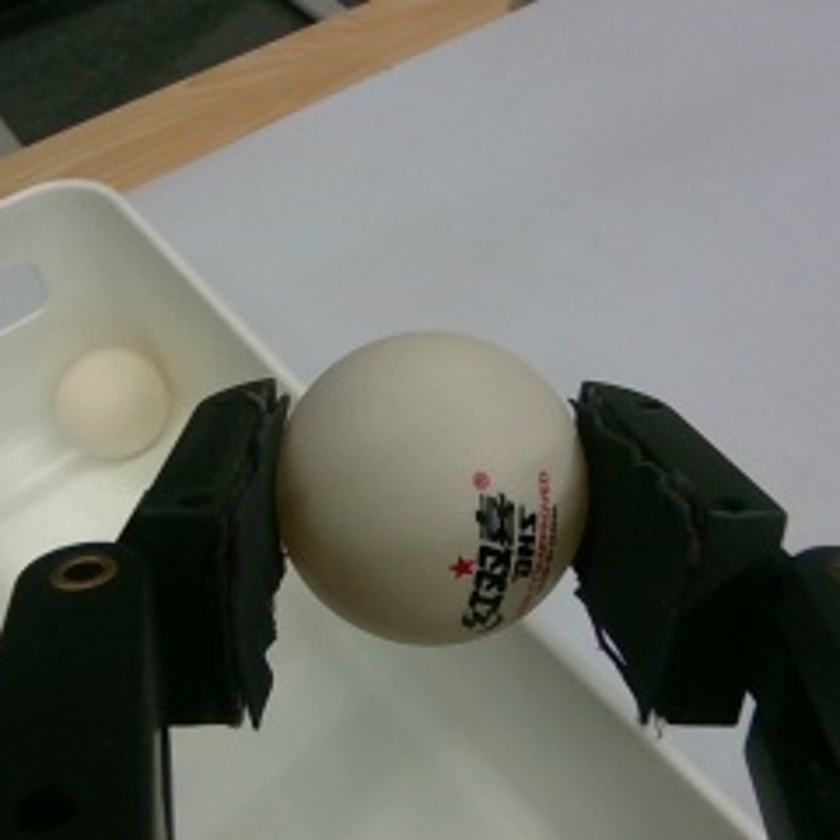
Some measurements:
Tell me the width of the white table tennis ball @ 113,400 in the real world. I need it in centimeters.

Best guess: 3.7 cm.

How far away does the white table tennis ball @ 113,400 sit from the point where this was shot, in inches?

Roughly 10.5 in from the viewpoint.

